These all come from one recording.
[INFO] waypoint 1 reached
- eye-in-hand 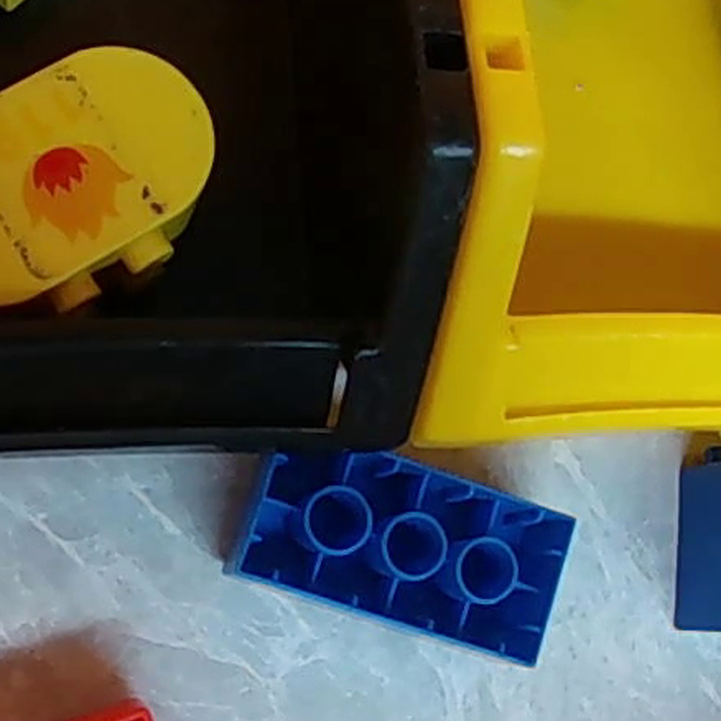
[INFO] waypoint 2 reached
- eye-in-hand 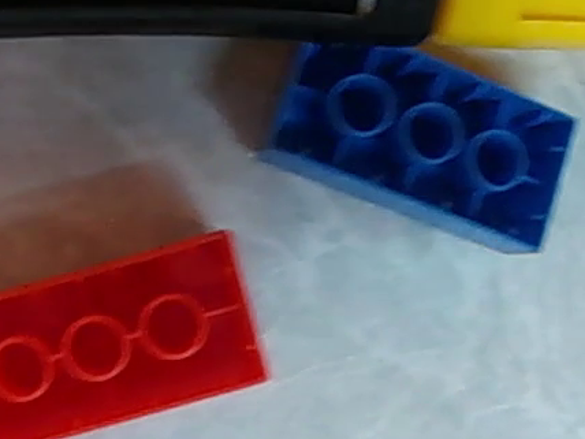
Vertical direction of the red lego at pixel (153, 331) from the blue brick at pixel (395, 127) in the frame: down
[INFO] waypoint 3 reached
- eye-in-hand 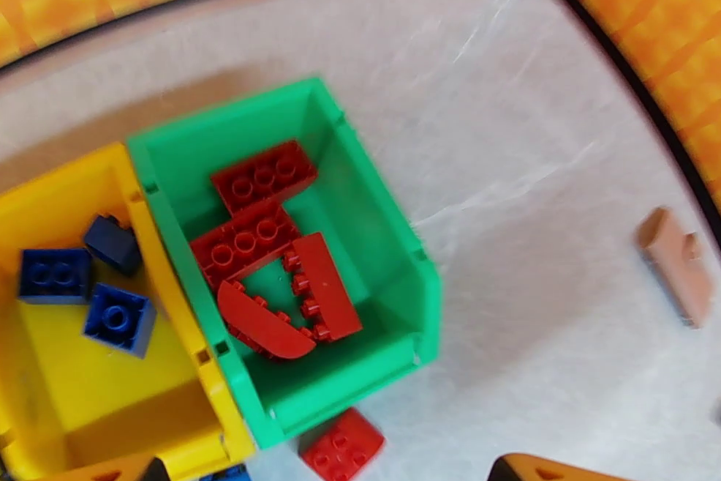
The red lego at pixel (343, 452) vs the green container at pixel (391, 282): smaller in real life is the red lego.
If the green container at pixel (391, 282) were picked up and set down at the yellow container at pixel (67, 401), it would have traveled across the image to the left.
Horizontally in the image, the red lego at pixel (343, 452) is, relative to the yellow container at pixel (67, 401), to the right.
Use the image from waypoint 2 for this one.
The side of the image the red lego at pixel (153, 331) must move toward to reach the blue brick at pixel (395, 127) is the right.
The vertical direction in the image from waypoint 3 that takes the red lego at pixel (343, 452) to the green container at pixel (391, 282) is up.
